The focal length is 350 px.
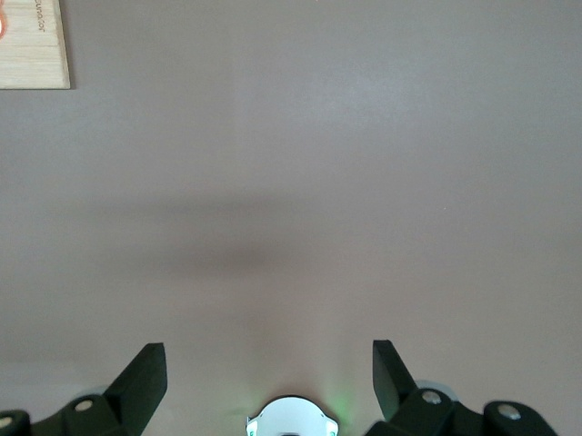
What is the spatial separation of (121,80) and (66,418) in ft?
2.00

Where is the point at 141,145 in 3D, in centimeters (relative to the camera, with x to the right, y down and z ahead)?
(-26.4, -12.8, 61.0)

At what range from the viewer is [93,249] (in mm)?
657

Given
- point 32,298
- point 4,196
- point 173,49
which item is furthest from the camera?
point 32,298

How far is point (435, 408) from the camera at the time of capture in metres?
0.10

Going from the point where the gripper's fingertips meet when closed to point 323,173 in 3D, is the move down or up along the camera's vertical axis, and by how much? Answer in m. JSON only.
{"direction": "up", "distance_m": 0.141}

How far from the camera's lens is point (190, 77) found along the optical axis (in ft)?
1.91

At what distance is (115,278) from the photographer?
66.9cm

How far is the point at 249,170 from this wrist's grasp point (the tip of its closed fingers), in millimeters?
479

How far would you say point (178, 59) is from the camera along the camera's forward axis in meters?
0.58

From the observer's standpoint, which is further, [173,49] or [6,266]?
[6,266]

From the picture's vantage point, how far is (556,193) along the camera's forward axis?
2.004 ft

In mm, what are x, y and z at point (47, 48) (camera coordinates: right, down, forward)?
(-403, -281, 572)

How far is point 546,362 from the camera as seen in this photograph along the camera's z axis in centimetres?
68.9

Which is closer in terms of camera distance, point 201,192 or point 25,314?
point 201,192

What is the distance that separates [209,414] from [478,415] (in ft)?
2.50

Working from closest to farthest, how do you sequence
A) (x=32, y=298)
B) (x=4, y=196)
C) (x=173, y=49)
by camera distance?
1. (x=173, y=49)
2. (x=4, y=196)
3. (x=32, y=298)

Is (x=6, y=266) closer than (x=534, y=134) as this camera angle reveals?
No

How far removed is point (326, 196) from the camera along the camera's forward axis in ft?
2.04

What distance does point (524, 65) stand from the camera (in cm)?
56.5

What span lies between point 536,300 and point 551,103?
14.05 inches

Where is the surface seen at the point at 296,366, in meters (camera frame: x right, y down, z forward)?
(0.005, 0.296, 0.705)

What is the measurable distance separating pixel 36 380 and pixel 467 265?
0.90 m

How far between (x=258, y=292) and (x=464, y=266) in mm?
386

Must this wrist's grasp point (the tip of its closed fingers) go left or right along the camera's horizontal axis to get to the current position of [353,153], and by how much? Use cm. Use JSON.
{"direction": "right", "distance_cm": 11.4}

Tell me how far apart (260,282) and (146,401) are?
537 millimetres

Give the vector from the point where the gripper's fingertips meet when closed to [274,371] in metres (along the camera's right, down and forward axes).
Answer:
(-0.028, 0.249, 0.546)
